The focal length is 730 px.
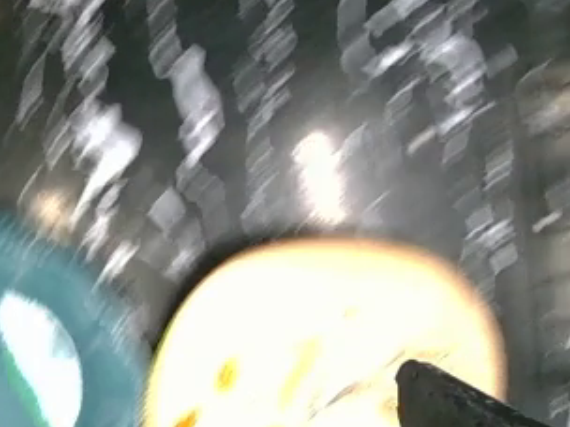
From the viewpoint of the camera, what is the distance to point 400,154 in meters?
0.421

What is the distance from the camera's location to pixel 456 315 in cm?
41.6

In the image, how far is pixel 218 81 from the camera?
1.300 feet

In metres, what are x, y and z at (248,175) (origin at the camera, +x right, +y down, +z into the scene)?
(-0.021, -0.021, 0.406)

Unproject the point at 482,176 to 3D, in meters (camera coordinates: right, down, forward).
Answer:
(0.110, -0.020, 0.432)

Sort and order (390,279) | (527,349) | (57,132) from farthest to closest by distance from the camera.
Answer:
(527,349), (390,279), (57,132)

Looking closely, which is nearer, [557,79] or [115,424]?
[115,424]

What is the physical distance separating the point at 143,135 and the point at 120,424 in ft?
0.518

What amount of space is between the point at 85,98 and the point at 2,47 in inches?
1.93

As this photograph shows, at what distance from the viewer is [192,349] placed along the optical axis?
15.54 inches

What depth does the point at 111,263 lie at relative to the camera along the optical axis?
1.302 ft

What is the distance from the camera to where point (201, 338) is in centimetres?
39.5

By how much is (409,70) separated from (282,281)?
0.442ft

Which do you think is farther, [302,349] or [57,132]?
[302,349]

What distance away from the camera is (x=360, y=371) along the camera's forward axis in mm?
424

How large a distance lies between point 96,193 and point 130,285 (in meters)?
0.054

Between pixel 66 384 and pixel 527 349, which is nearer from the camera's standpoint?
pixel 66 384

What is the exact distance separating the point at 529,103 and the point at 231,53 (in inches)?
6.68

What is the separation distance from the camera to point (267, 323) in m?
0.408

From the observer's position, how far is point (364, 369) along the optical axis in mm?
424

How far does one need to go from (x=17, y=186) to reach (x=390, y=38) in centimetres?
21.6

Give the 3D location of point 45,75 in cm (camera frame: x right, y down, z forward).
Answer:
(-12.5, -7.2, 37.8)

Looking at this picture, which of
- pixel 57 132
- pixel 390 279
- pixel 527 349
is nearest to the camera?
pixel 57 132
